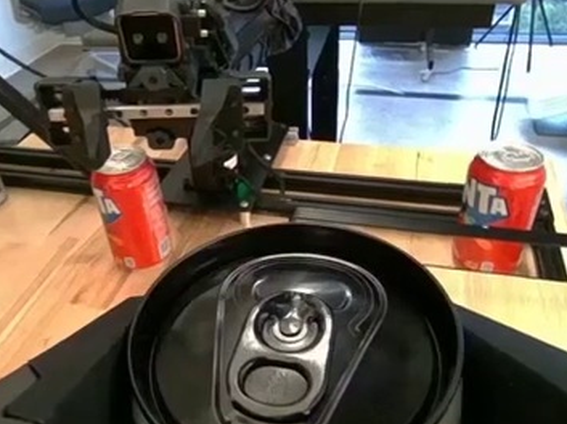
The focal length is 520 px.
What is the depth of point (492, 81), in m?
2.902
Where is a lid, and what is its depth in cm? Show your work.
Position in the image: (516, 156)
Edge pixels: (482, 158), (543, 158)
Size in pixels = 543 - 482 = 61 px
Physical size ~ 5.3 cm
Depth = focal length * physical size / size in pixels = 520 * 5.3 / 61 = 45.2 cm
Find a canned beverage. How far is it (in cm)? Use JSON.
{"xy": [294, 360], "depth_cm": 8.6}
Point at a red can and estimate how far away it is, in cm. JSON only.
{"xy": [126, 180], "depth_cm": 49.0}
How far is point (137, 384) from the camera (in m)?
0.086
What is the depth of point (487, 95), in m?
2.766
